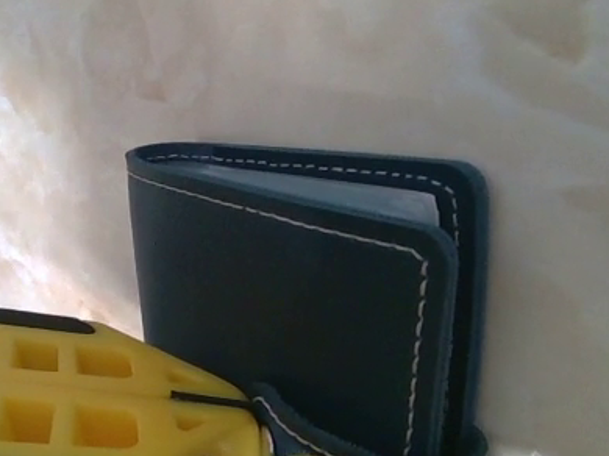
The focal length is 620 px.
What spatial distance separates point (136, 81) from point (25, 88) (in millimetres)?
59

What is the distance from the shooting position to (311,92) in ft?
0.360

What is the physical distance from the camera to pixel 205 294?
0.380 feet

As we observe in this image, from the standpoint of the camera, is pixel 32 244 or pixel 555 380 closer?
pixel 555 380

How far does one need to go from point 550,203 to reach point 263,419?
2.27 inches

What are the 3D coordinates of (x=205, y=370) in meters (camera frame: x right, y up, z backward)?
(-0.020, -0.029, -0.123)

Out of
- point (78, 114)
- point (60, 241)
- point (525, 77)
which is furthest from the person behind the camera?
point (60, 241)

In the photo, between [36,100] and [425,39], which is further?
[36,100]

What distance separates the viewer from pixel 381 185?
0.099 m

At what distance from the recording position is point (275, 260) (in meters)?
0.100

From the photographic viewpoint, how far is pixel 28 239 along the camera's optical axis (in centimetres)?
20.1

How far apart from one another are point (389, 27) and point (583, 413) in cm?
6.3

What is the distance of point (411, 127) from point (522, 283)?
0.094ft

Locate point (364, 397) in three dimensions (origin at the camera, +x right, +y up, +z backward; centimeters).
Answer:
(0.9, -2.5, -9.2)

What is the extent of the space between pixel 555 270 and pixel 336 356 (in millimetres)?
33

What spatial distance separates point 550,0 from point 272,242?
0.051 meters

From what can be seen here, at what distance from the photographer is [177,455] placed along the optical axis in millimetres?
91

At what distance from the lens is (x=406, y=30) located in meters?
0.096

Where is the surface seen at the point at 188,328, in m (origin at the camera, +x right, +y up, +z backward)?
(-0.024, -0.021, -0.123)

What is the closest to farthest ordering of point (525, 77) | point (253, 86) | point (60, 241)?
point (525, 77) → point (253, 86) → point (60, 241)

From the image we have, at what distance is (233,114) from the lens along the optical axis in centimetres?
12.4

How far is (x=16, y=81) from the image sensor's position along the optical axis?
0.600ft
